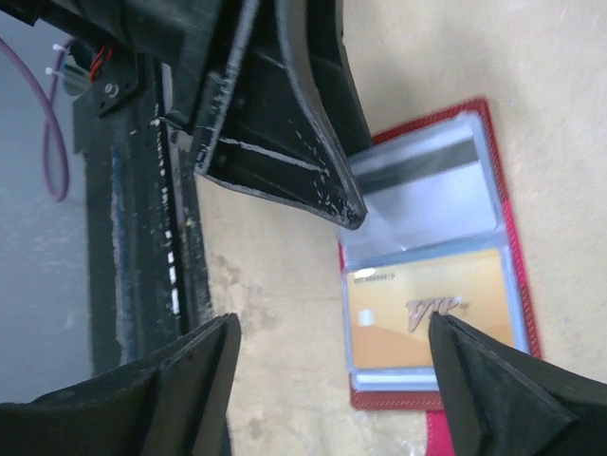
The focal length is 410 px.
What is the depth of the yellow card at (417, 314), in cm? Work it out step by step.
Real size ≈ 8.5 cm
Edges: (351, 325), (506, 300)
Size in the image = √((506 - 351)² + (325 - 300)²) = 157 px
Depth = focal length · real size / size in the image = 410 · 8.5 / 157 = 22.2 cm
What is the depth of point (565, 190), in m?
0.202
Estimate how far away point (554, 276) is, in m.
0.199
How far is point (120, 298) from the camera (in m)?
0.358
